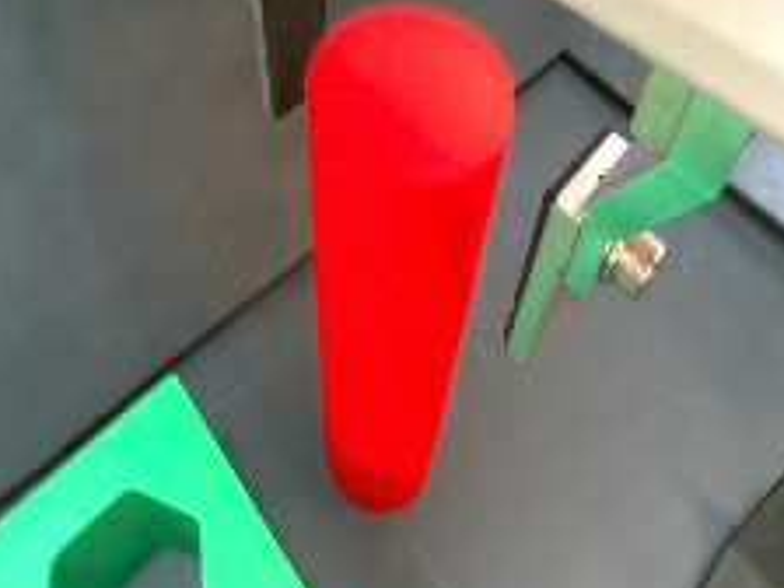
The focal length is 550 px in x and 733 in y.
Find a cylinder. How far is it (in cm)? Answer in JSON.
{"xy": [411, 110], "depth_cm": 12.5}
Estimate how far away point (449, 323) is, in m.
0.156
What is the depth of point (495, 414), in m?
0.261
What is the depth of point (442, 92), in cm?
12.9
